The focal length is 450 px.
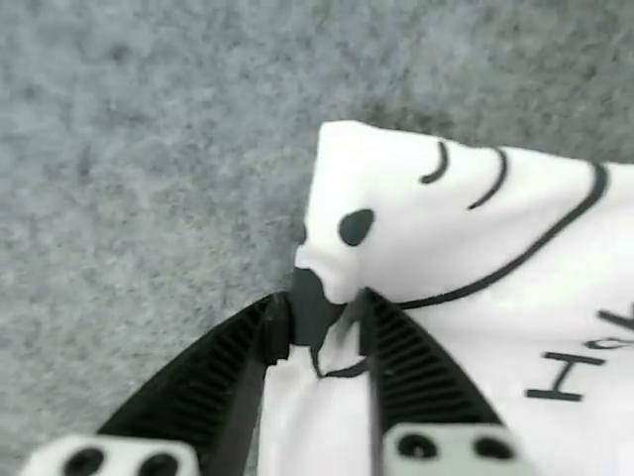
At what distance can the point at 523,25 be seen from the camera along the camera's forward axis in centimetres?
10.2

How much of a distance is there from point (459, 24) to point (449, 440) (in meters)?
0.09

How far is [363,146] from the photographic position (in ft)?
0.35

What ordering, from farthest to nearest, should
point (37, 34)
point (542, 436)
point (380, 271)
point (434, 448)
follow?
point (542, 436)
point (380, 271)
point (37, 34)
point (434, 448)

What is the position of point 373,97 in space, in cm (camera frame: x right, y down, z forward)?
(1.6, -3.2, 10.7)

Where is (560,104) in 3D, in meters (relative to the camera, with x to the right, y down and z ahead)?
(0.061, -0.031, 0.109)

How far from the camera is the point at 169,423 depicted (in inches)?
3.29

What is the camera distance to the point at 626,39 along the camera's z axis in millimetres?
104

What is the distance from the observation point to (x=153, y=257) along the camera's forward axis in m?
0.12

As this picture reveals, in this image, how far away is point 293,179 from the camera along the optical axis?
0.11m

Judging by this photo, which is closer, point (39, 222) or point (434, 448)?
point (434, 448)

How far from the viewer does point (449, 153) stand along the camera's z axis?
4.28 inches

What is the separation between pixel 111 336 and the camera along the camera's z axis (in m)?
0.12

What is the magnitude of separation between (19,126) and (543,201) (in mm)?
127

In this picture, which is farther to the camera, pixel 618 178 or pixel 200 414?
pixel 618 178

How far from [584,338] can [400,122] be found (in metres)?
0.09

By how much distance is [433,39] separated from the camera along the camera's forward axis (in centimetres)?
10.3

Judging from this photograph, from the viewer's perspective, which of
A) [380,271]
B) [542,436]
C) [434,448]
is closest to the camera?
[434,448]

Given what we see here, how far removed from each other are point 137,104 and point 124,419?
2.63 inches

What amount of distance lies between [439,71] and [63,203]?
0.312ft

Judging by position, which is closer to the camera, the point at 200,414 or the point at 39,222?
the point at 200,414

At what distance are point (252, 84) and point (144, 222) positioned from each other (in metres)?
0.04

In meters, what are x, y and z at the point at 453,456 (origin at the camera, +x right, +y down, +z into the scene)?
(0.024, 0.036, 0.073)
